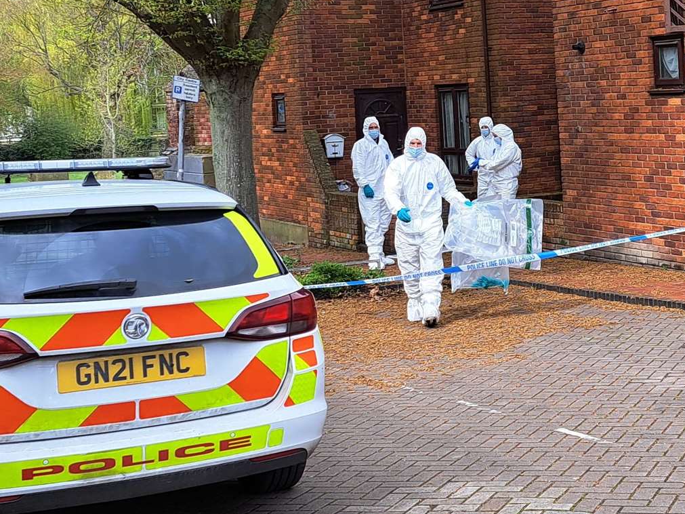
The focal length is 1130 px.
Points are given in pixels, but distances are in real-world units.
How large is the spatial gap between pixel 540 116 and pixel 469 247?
7.74 m

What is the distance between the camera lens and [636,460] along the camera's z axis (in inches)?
245

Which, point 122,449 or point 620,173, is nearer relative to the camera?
point 122,449

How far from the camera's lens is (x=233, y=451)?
4.69 m

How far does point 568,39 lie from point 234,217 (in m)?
10.9

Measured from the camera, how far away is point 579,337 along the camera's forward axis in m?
10.2

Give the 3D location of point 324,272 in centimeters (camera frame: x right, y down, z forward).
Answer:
(-22, 19, 1369)

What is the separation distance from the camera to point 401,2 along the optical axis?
68.3ft

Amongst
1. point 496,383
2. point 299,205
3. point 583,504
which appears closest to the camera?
point 583,504

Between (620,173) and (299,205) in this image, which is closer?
(620,173)

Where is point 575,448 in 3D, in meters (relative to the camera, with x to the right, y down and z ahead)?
(1.34, 1.10, 6.55)

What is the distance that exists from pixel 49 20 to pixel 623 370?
41.6 m

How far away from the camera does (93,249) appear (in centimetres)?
464

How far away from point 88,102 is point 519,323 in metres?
38.6

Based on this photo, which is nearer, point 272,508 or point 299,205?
point 272,508

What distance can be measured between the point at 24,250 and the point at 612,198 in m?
11.1

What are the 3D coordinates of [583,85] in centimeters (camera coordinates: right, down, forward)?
(315, -225, 1486)

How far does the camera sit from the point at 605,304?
1181 cm

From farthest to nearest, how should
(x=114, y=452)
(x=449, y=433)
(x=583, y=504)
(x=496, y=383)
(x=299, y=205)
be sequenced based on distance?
(x=299, y=205), (x=496, y=383), (x=449, y=433), (x=583, y=504), (x=114, y=452)

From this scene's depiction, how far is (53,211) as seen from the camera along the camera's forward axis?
15.2 ft

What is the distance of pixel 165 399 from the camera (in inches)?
180

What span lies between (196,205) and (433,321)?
643 centimetres

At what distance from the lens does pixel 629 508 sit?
5390 millimetres
